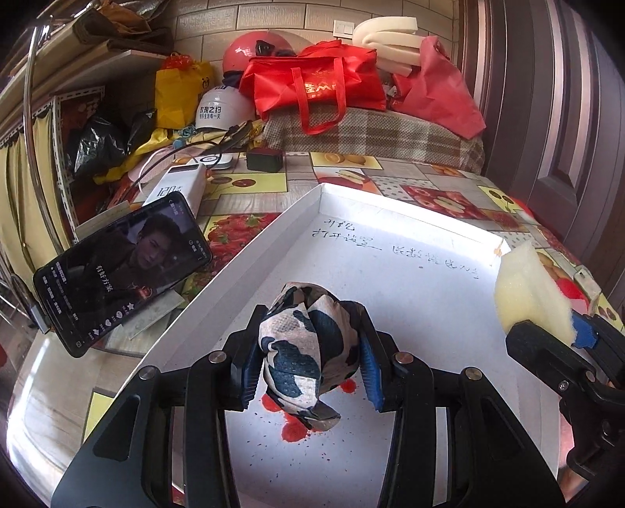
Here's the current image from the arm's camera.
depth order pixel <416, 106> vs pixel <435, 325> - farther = Pixel <416, 106>.
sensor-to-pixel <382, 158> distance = 552 millimeters.
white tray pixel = <297, 219>
